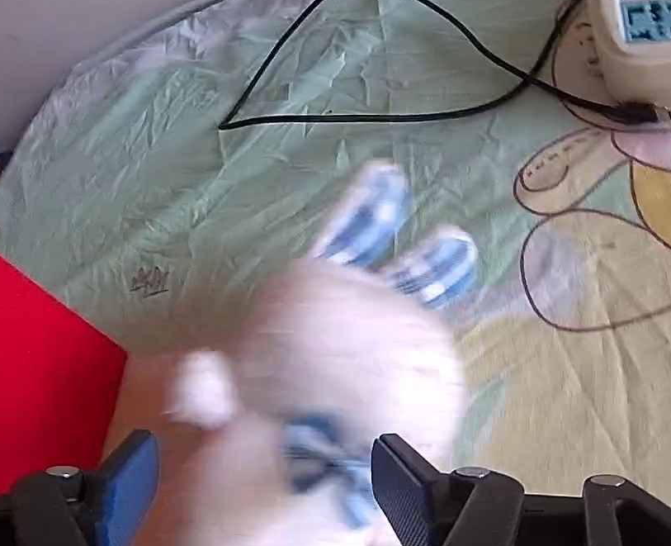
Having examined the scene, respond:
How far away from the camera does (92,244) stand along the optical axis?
40.2 cm

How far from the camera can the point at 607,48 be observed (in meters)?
0.246

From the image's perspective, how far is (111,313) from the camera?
1.149 feet

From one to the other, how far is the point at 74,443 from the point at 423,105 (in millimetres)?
252

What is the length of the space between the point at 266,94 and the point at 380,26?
0.089 metres

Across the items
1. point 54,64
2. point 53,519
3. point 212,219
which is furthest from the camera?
point 54,64

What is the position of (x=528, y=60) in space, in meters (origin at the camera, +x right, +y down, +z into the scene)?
(0.106, -0.114, 0.309)

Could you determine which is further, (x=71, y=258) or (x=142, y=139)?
(x=142, y=139)

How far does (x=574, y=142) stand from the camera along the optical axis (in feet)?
0.875

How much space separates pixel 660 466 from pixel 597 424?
0.028 metres

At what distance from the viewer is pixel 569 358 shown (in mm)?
215

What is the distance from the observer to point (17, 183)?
526 mm

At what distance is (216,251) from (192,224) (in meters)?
0.035

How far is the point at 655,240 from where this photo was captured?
222 millimetres

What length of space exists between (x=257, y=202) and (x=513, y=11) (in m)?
0.191

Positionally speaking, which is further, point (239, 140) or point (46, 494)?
point (239, 140)

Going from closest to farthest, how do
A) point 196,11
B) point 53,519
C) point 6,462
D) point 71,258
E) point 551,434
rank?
point 53,519
point 551,434
point 6,462
point 71,258
point 196,11

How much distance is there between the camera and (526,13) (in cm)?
33.0

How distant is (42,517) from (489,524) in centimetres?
6.2

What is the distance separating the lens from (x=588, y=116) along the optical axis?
27.2 centimetres

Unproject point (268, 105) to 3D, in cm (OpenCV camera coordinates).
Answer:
(-4.2, -10.9, 39.2)

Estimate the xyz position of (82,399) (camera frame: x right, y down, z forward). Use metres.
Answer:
(-0.125, 0.063, 0.286)

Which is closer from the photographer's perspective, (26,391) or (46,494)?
(46,494)
